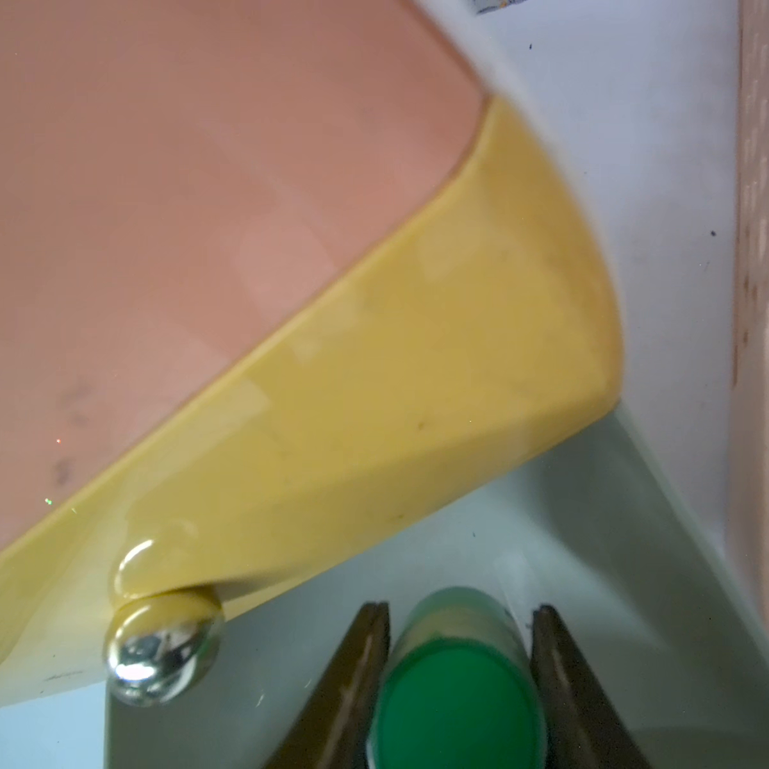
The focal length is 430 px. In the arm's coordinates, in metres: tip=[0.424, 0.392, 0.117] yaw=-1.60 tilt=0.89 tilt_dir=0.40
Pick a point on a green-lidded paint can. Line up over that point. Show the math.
Green-lidded paint can: at (459, 700)
Going straight down, the gripper lands at: (452, 627)
Offset right in the image: about 0.012 m
Offset up in the image: about -0.006 m
Image right, in the arm's axes = (cos(yaw), sin(yaw)) = (cos(-1.60), sin(-1.60)) = (-0.029, -1.000)
Image up, in the arm's axes = (-sin(yaw), cos(yaw)) = (1.000, -0.029)
Move = offset right * image right + offset up * image up = 0.012 * (-0.029, -1.000) + (-0.006) * (1.000, -0.029) = (-0.006, -0.012) m
New position = tip + move = (0.424, 0.392) + (-0.006, -0.012) = (0.418, 0.380) m
Distance to move = sqrt((-0.006)^2 + (-0.012)^2) = 0.013 m
Lined up already (within 0.02 m)? 0.013 < 0.02, so yes
